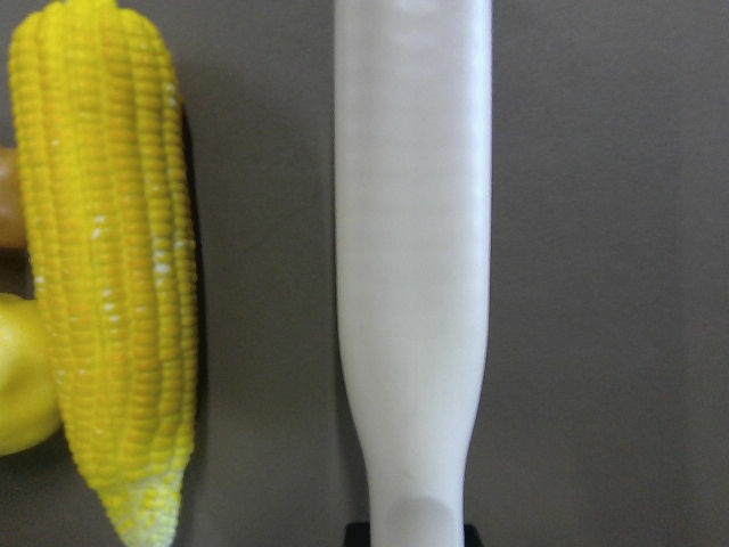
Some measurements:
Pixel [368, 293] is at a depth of 4.5 in.
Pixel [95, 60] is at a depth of 6.2 in.
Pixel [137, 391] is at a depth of 6.7 in.
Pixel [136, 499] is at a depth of 7.0 in.
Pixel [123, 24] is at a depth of 6.4 in.
